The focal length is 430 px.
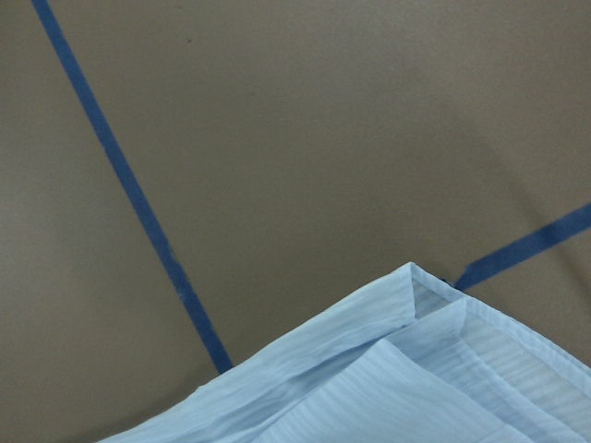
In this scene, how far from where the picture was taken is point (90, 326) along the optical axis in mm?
250

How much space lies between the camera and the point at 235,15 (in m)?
0.23

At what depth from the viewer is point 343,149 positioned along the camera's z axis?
21.7cm

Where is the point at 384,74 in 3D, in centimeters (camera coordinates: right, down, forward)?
(4.4, -7.3, 21.3)

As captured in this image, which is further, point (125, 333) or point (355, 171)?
point (125, 333)

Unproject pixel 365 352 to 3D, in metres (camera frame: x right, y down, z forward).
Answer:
(0.033, 0.064, 0.207)

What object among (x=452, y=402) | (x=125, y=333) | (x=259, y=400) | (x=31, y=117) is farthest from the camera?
(x=31, y=117)

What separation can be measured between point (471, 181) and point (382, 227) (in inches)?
1.83

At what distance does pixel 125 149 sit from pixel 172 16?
0.264 feet

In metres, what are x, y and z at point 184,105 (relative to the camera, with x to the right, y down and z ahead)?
(-0.063, -0.064, 0.240)

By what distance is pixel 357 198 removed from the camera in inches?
8.46

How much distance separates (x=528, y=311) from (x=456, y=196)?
0.201ft

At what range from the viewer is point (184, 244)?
23.7 centimetres

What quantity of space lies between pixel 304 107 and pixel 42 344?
0.21 metres

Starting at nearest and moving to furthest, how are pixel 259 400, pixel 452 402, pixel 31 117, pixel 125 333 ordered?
pixel 452 402, pixel 259 400, pixel 125 333, pixel 31 117

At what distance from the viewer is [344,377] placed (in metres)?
0.21

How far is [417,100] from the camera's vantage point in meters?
0.21

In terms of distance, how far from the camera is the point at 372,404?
0.20 m

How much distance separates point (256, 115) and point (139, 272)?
0.11 m

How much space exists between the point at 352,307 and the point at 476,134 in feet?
0.33

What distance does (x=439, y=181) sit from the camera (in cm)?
20.5

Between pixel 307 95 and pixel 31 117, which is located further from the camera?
pixel 31 117
